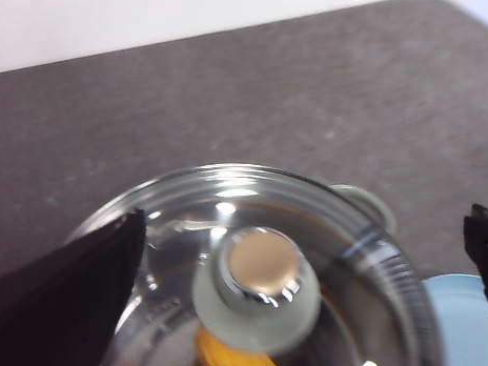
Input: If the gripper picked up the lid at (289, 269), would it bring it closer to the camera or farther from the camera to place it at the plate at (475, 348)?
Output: Closer.
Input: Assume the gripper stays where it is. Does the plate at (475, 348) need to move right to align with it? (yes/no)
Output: No.
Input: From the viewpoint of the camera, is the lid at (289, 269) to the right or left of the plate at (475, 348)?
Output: Left.
